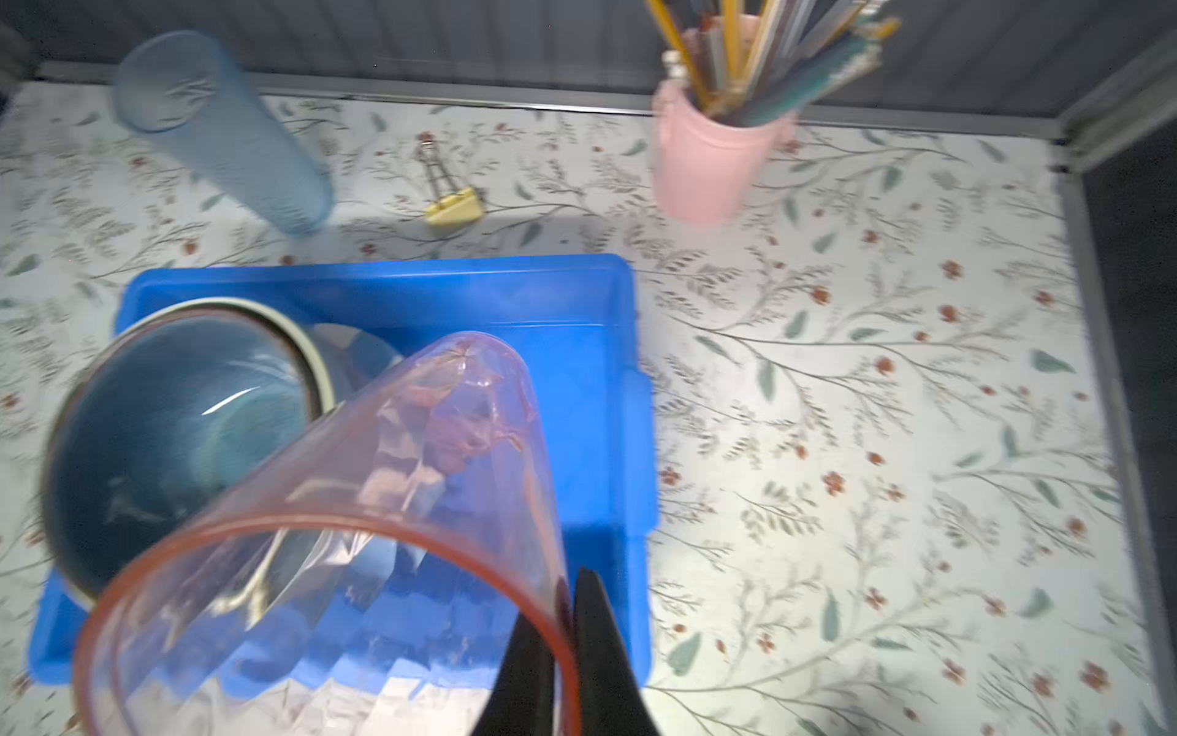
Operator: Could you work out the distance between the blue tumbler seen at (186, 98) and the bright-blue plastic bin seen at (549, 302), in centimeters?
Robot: Approx. 33 centimeters
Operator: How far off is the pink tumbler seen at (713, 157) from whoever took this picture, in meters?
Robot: Approx. 0.31 meters
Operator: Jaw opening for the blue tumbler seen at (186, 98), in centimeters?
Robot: Approx. 7 centimeters
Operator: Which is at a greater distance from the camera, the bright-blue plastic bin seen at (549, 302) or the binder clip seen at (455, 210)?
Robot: The binder clip
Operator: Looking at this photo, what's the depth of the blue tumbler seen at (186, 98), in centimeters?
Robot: Approx. 33 centimeters
